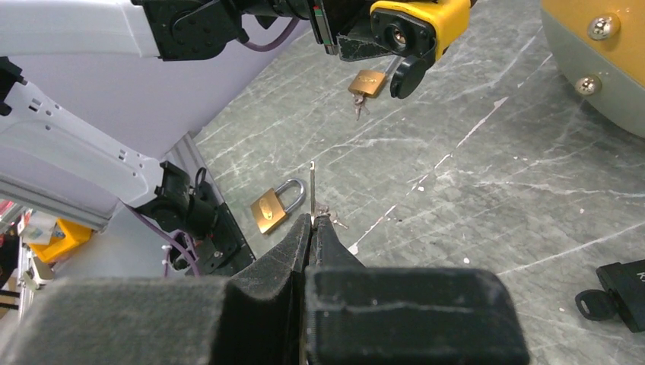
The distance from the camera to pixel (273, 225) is 53 centimeters.
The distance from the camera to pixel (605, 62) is 32 centimeters.
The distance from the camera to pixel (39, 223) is 72 centimeters.
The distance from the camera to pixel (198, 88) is 75 centimeters.
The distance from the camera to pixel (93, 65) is 62 centimeters.
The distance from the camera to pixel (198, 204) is 57 centimeters.
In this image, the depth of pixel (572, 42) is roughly 35 centimeters.
